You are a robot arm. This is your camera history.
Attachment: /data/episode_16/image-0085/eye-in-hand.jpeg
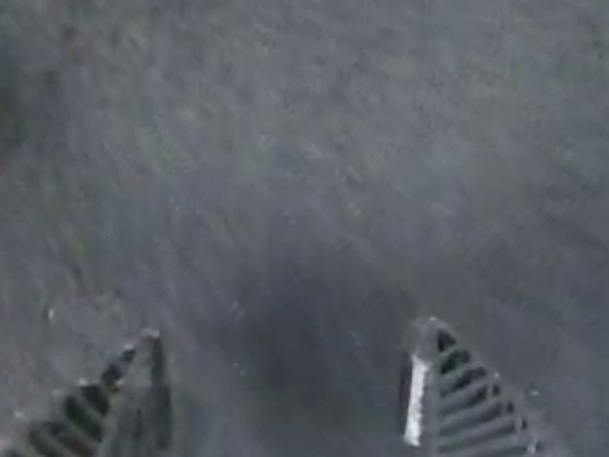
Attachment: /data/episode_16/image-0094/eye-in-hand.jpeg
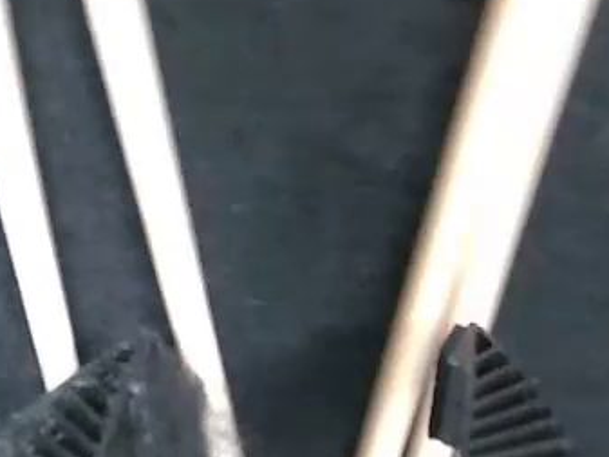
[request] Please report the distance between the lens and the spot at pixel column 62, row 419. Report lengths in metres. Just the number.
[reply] 0.103
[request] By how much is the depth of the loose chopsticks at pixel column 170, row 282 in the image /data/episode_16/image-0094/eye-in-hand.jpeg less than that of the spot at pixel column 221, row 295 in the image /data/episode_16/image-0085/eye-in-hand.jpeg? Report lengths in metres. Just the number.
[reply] 0.035
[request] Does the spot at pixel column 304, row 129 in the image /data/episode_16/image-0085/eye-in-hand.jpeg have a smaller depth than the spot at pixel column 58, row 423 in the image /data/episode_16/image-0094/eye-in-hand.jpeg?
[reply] Nope
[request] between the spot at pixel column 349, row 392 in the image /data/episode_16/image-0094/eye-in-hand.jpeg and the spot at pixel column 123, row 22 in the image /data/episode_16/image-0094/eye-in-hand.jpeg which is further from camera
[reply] spot at pixel column 349, row 392 in the image /data/episode_16/image-0094/eye-in-hand.jpeg
